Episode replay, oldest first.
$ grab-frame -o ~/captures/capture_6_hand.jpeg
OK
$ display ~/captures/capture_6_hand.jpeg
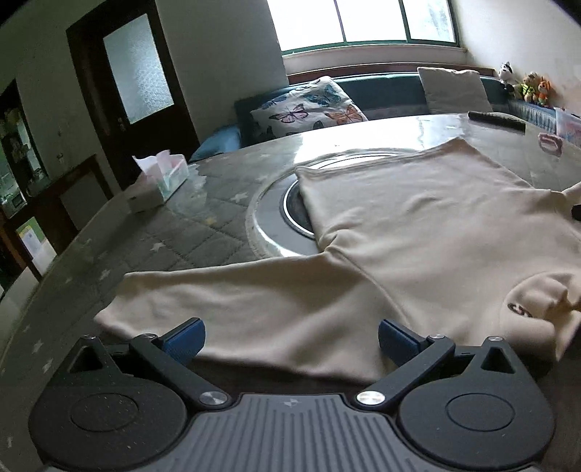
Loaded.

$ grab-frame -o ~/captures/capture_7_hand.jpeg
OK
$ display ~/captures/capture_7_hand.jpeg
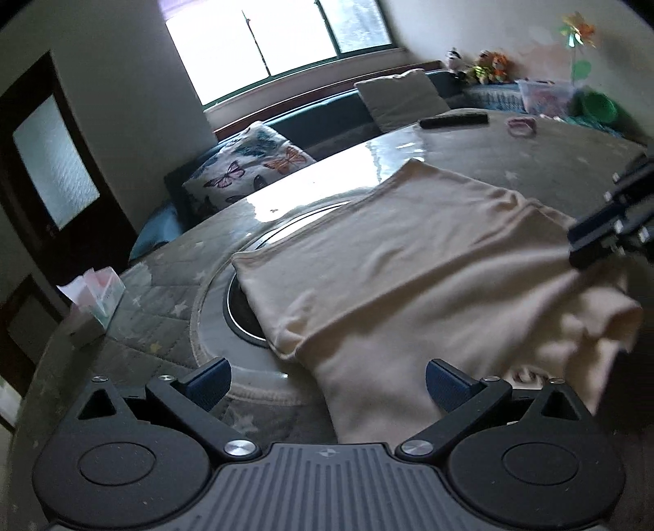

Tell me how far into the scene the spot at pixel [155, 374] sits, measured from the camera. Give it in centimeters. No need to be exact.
26 cm.
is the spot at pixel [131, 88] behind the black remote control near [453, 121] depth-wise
Yep.
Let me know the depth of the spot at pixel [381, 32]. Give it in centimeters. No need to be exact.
225 cm.
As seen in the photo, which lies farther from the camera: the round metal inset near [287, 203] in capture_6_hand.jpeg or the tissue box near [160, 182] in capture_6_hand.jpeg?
The tissue box.
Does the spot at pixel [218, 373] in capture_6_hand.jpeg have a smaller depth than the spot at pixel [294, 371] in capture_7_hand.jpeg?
Yep.
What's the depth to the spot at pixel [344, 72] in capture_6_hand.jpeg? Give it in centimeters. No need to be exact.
186 cm.
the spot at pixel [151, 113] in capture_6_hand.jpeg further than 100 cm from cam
Yep.
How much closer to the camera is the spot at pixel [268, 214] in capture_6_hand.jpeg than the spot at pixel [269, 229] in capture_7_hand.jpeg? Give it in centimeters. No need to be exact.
9 cm.
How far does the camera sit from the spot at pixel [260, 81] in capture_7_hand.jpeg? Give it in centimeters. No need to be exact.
218 cm.
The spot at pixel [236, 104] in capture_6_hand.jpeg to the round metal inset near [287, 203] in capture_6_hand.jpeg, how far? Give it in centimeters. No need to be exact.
172 cm.
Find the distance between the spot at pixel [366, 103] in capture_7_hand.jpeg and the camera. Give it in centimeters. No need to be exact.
175 cm.
